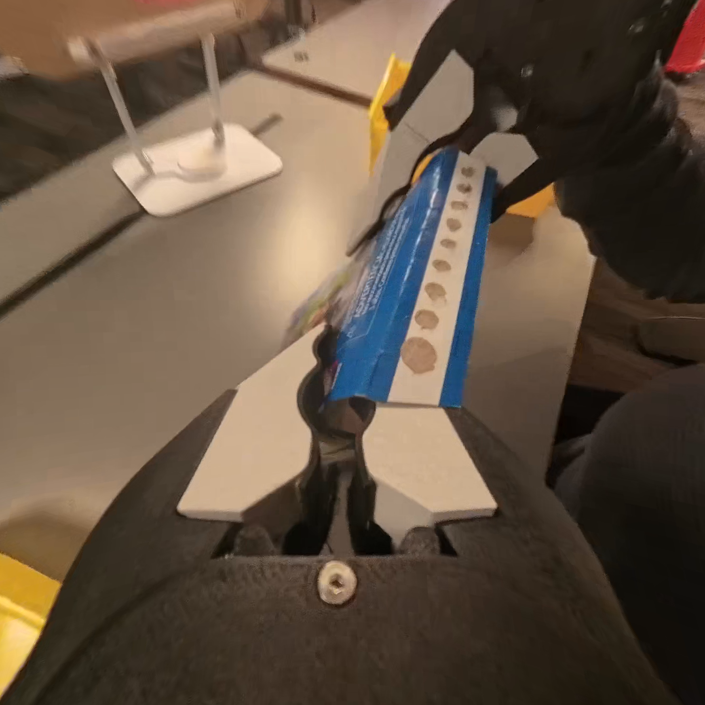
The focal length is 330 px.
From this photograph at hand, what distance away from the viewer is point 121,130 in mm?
1751

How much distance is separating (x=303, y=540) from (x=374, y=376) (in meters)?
0.234

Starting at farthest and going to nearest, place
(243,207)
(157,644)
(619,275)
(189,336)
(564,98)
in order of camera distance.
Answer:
(243,207) → (189,336) → (619,275) → (564,98) → (157,644)

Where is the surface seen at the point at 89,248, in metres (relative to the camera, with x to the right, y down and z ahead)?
(-0.344, -0.135, 0.415)

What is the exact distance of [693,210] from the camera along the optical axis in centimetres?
24.5

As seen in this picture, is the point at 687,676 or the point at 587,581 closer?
the point at 587,581

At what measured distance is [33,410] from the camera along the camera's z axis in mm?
301

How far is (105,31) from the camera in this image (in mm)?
344

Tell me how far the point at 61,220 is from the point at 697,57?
3.870 meters

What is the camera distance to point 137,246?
0.423 m

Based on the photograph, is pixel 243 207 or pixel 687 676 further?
pixel 243 207

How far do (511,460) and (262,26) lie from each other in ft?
11.604

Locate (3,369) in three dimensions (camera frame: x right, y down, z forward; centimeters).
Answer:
(-35.9, 1.9, 32.0)

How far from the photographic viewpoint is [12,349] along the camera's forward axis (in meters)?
0.332

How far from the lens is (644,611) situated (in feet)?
0.633

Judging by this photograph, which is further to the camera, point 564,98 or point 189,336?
point 189,336

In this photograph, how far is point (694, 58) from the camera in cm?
240.8

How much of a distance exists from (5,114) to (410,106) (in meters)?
2.796

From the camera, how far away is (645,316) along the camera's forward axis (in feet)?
4.420

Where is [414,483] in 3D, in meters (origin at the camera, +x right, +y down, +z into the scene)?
(0.013, 0.028, 0.069)

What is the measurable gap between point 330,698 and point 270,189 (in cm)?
56.9

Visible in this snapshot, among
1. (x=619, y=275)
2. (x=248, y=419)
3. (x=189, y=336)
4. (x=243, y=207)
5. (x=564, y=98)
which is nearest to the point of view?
(x=248, y=419)

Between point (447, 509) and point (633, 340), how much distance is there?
1.610 metres
